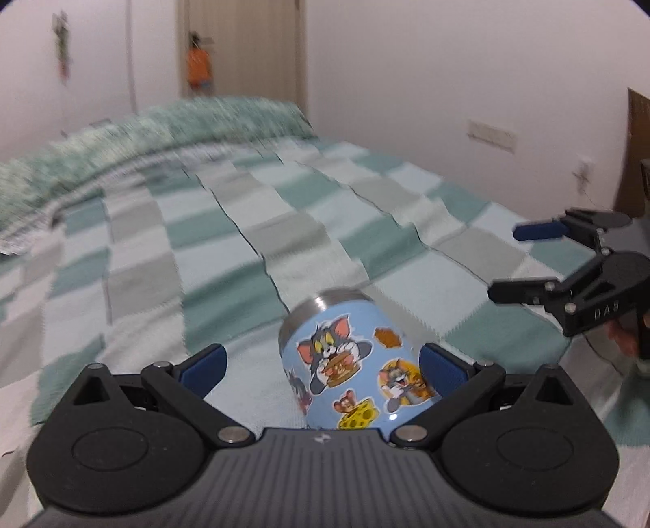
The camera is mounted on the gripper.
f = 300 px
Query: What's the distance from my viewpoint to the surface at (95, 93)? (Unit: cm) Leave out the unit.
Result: 111.2
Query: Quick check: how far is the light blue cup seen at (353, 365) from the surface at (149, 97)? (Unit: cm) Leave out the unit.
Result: 192.3
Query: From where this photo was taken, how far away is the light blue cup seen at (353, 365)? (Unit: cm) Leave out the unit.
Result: 15.1
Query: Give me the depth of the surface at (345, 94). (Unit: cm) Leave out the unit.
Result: 174.8
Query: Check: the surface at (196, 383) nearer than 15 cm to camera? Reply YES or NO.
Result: YES.
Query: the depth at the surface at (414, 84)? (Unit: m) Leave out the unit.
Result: 1.347
